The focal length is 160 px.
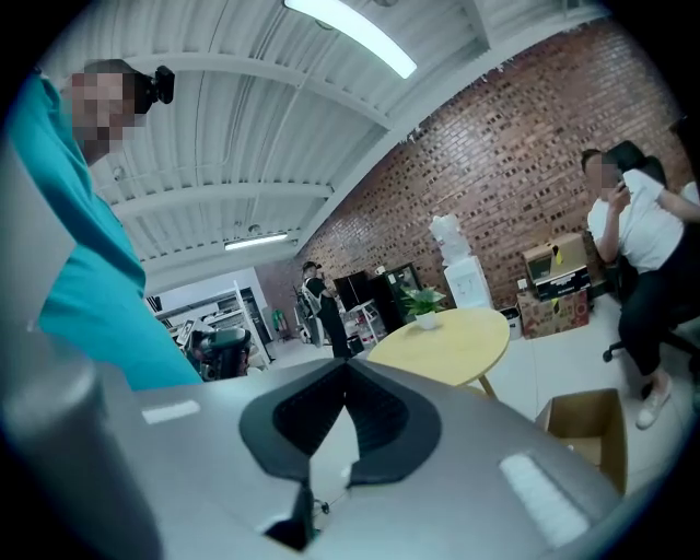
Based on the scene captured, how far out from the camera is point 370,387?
80 mm

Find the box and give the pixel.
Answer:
(585,432)

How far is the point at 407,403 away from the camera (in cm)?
5.9

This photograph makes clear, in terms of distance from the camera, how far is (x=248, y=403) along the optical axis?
52mm

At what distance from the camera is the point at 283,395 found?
61 mm

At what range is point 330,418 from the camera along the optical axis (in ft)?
0.284

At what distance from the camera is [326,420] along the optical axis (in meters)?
0.082

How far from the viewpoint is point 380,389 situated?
7.3cm

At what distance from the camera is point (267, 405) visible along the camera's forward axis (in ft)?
0.175
